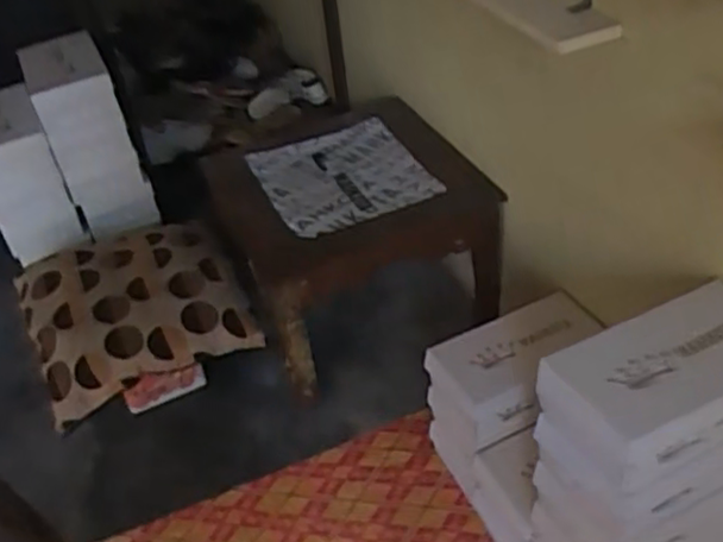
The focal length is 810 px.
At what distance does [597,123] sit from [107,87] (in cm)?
96.7

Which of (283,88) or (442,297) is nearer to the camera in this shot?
(442,297)

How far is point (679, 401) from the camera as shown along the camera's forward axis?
92.0 cm

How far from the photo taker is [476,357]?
53.67 inches

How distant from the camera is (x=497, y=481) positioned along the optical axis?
4.368 feet

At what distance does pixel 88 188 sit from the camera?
172.9 centimetres

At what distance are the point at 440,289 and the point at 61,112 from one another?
0.827 metres

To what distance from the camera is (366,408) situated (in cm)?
176.1

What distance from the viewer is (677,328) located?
1.001m

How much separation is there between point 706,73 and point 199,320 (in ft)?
3.107

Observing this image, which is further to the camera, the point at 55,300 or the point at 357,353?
the point at 357,353

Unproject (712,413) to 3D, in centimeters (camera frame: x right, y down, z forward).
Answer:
(40.6, 16.4, 92.6)

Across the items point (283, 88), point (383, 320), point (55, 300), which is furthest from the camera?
point (283, 88)

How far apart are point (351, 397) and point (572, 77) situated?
34.85 inches

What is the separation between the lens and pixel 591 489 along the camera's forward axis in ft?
3.180

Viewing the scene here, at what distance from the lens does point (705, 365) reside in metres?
0.951

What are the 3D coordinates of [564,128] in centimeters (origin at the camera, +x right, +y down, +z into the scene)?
(32.4, -22.7, 129.2)

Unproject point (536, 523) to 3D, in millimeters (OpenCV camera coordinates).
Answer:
(255, 367, 1173)

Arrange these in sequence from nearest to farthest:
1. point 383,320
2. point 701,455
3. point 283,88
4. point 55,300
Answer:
1. point 701,455
2. point 55,300
3. point 383,320
4. point 283,88

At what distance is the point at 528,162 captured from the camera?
1.453 m

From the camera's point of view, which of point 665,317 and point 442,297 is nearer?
point 665,317

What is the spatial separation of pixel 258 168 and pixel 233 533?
70.4cm

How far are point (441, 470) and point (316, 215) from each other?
534 millimetres
